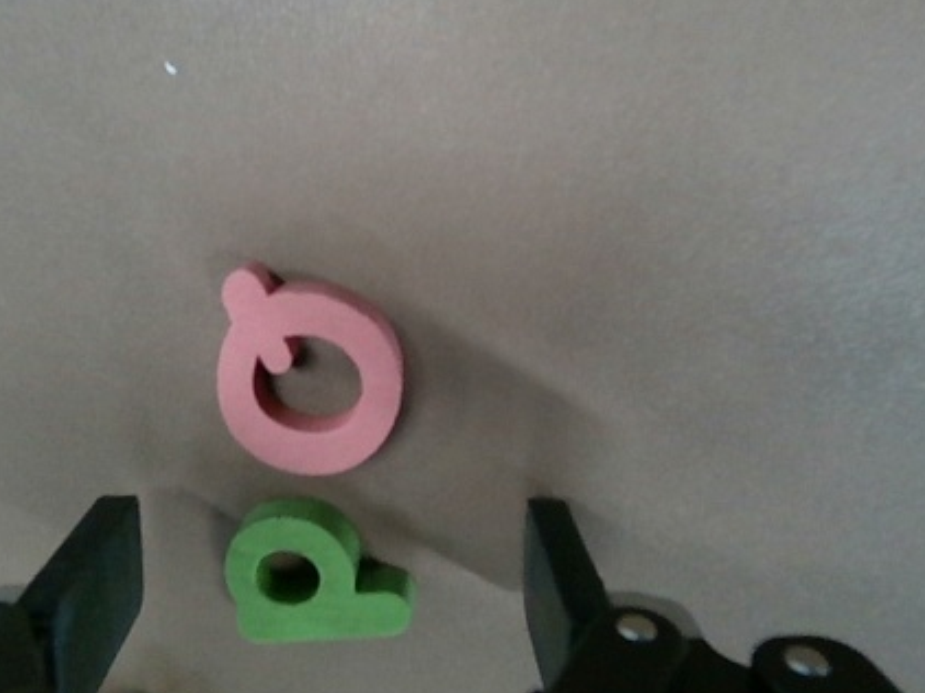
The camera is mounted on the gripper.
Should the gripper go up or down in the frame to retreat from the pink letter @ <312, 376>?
down

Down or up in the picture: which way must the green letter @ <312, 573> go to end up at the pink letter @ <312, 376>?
up

